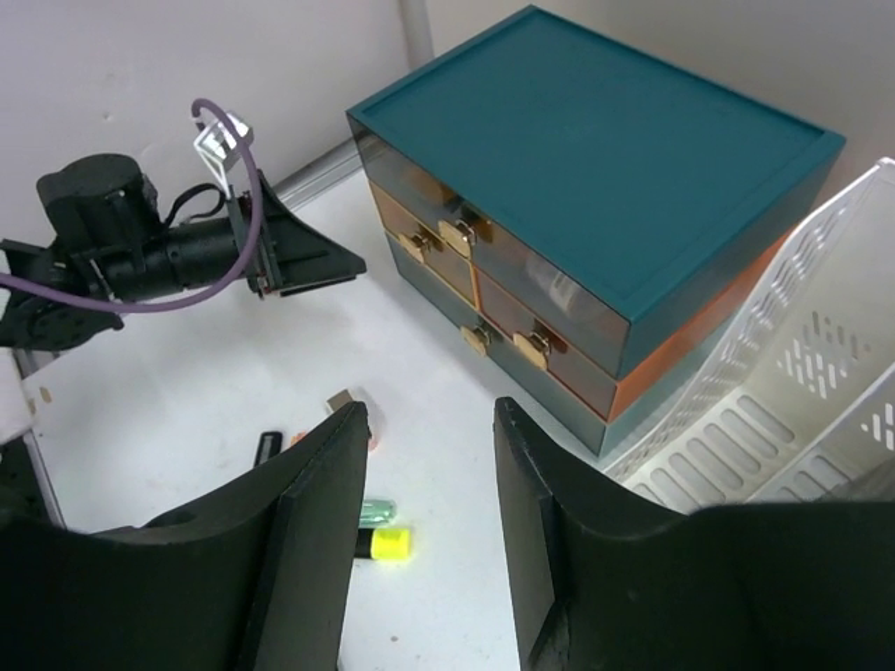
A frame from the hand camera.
Distance from the claw tips to the brass drawer knob at pixel <533, 345> is estimated at 31.5 cm.
The axial distance from the jaws to the yellow cap is 9.5 cm.
